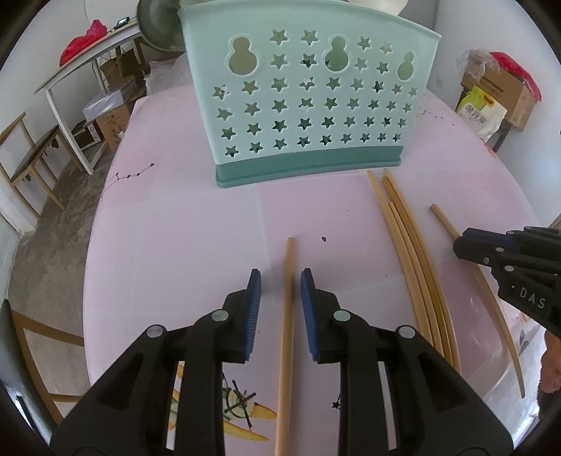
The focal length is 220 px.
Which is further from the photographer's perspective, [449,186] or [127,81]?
[127,81]

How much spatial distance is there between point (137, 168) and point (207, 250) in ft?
0.47

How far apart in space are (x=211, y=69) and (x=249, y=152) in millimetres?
70

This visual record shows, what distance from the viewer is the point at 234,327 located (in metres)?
0.07

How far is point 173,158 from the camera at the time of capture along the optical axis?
198 millimetres

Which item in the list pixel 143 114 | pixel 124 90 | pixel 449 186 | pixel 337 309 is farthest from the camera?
pixel 124 90

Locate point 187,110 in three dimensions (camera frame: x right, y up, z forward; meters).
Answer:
(-0.141, 0.168, 0.267)

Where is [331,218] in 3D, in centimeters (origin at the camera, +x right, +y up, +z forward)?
(3.6, 0.4, 15.5)

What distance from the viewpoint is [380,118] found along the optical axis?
0.15m

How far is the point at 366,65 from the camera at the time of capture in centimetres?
10.7

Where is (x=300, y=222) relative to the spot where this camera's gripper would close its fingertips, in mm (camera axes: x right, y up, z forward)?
(13, 35, 22)

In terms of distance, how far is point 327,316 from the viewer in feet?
0.26

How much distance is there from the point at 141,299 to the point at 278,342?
0.10 m

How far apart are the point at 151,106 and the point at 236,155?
0.973 feet

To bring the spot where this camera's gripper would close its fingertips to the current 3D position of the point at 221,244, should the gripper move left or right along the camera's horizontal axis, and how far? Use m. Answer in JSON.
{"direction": "left", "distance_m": 0.041}

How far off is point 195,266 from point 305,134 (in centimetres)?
12.2

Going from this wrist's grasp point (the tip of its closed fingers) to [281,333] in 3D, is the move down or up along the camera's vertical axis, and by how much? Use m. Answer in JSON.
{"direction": "down", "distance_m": 0.027}

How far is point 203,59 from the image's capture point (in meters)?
0.09

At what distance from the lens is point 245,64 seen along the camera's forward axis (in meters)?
0.10

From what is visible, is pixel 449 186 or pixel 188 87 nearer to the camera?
pixel 449 186

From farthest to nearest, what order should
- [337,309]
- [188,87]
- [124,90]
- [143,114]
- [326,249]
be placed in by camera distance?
[124,90]
[188,87]
[143,114]
[326,249]
[337,309]

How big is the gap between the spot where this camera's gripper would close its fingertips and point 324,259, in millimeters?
31

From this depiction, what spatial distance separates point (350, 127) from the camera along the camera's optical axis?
0.15m

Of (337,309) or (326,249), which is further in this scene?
(326,249)

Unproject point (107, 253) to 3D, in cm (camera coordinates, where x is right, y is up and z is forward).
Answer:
(-14.6, -2.5, 13.5)

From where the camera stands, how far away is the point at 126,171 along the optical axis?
19.2 centimetres
